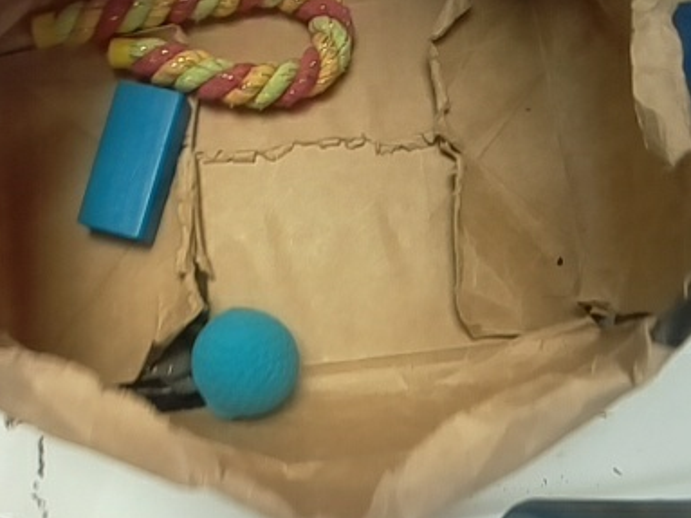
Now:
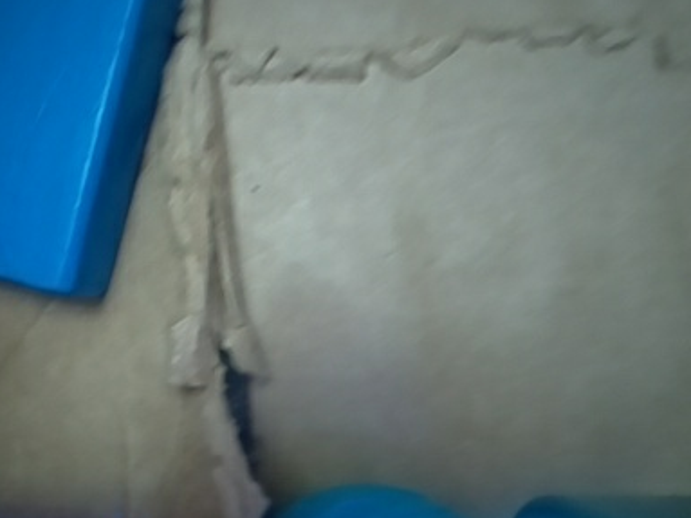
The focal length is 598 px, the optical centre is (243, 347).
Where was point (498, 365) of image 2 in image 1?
[307, 273]
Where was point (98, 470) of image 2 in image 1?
[146, 312]
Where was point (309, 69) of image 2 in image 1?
[233, 158]
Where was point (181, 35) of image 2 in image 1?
[184, 145]
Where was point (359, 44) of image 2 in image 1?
[253, 148]
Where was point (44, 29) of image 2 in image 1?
[134, 145]
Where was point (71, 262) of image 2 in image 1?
[141, 227]
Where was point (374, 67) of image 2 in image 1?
[258, 157]
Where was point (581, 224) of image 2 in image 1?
[341, 217]
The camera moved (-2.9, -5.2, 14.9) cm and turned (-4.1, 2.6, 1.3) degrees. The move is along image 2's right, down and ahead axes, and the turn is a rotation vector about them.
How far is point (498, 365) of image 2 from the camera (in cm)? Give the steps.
Same point in image 1: (307, 273)
Lens distortion: small
With the camera's turn undone = (307, 273) rotated by (4.1, -2.6, -1.3) degrees = (278, 228)
Parallax in x = 278 - 498 = -220 px
Pixels from centre = 278 - 243 = 35 px
Depth = (focal length * move right - pixels from centre * move ahead) / parallax = (598 * (-2.9) - 35 * 14.9) / (-220) = (-1734.2 - 521.5) / (-220) = -2255.7 / (-220) = 10.3 cm
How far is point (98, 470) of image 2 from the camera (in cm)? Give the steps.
Same point in image 1: (146, 312)
Lens distortion: small
With the camera's turn undone = (146, 312) rotated by (4.1, -2.6, -1.3) degrees = (116, 271)
Parallax in y = 271 - 470 = -199 px
Pixels from centre = 271 - 347 = -76 px
Depth = (focal length * move down - pixels from centre * move ahead) / parallax = (598 * (-5.2) - (-76) * 14.9) / (-199) = (-3109.6 - (-1132.4)) / (-199) = -1977.2 / (-199) = 9.9 cm
